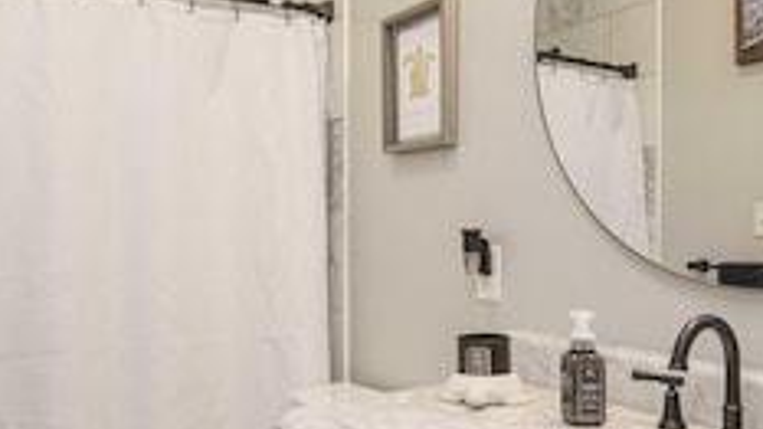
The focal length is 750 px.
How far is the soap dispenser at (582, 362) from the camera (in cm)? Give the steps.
Edge pixels: (583, 310), (582, 427)
Actual size ≈ 18.5 cm
Size in the image = √((583 − 582)² + (427 − 310)²) = 117 px
Depth = focal length × actual size / size in the image = 750 × 18.5 / 117 = 118.6 cm
